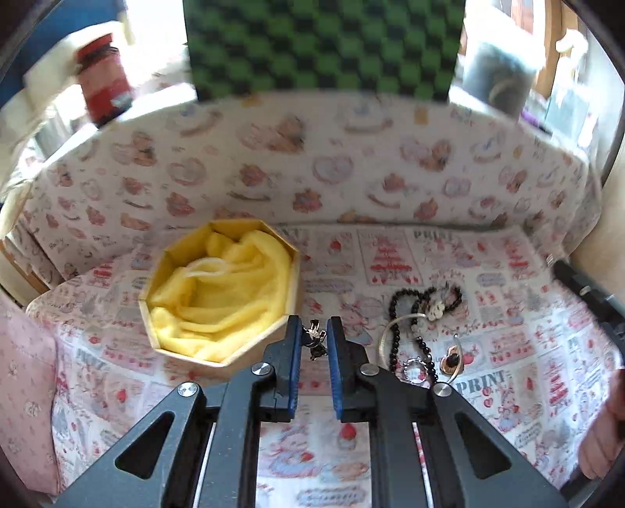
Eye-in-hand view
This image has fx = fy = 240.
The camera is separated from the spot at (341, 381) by 7 cm.
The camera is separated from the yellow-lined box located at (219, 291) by 18 cm.
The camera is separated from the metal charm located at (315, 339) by 12 cm.
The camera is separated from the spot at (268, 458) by 11 cm.
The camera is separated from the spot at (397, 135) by 17 cm.
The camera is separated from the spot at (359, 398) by 7 cm.
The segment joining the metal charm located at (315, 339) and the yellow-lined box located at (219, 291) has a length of 10 cm.
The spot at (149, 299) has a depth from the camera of 15 cm.
